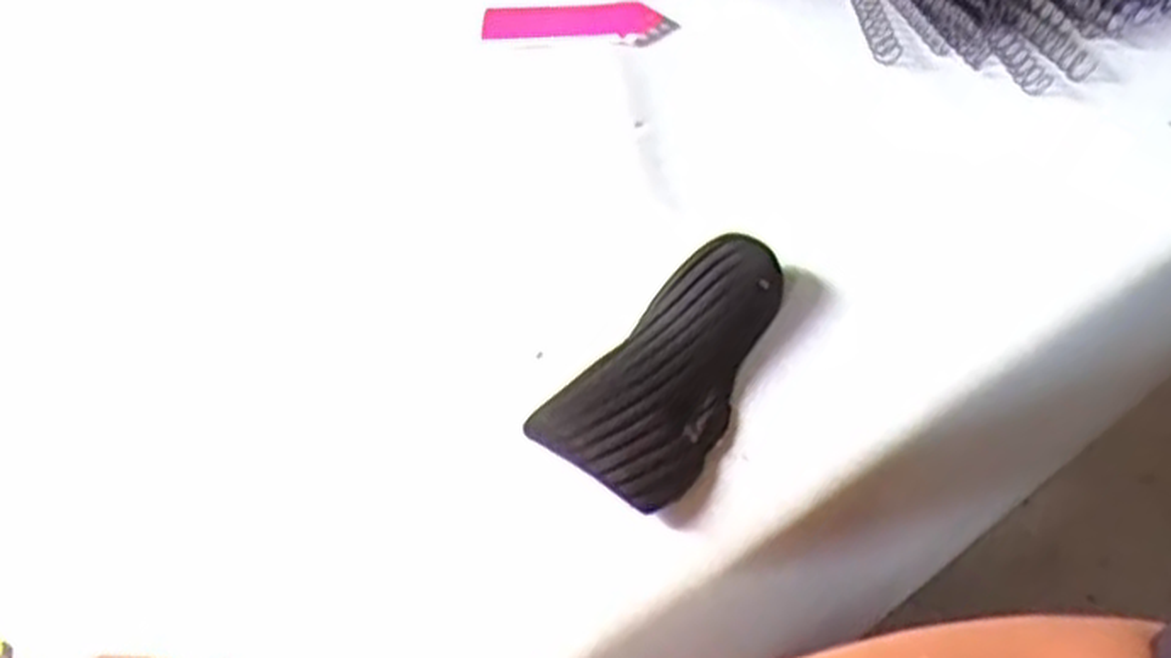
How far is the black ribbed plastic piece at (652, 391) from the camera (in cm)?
39.1
